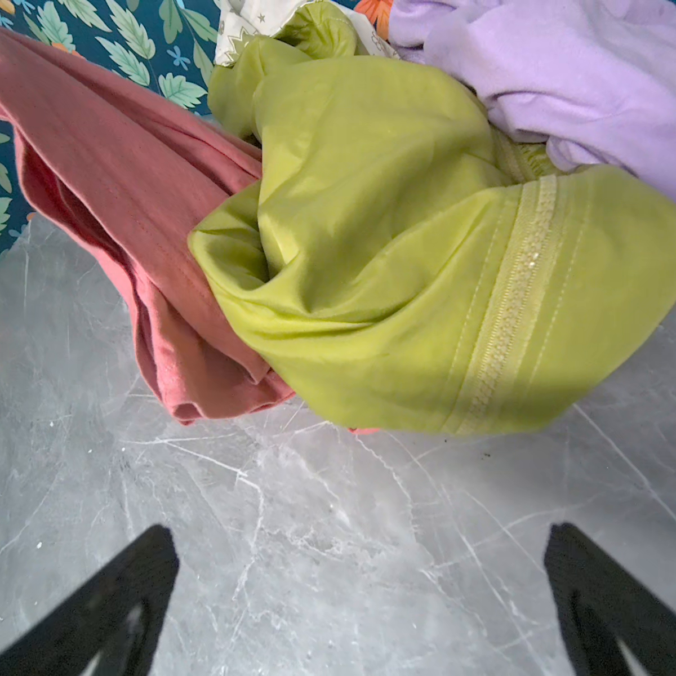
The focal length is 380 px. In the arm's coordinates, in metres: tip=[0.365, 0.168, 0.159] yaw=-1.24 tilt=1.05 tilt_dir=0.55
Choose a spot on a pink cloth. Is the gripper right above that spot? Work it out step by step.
Pink cloth: at (128, 170)
Spot straight below the gripper: (445, 559)
Gap right in the image ≈ -0.104 m
Gap up in the image ≈ 0.148 m
Image right, in the arm's axes = (cos(yaw), sin(yaw)) = (cos(-1.24), sin(-1.24)) = (0.325, -0.946)
Image up, in the arm's axes = (-sin(yaw), cos(yaw)) = (0.946, 0.325)
Move = gap right · image right + gap up · image up = -0.104 · (0.325, -0.946) + 0.148 · (0.946, 0.325) = (0.106, 0.146) m
Target = tip + move = (0.365, 0.168) + (0.106, 0.146) = (0.471, 0.314) m
Distance to move = √(0.106² + 0.146²) = 0.180 m
Lined up (within 0.02 m)? 0.180 ≥ 0.02, so no
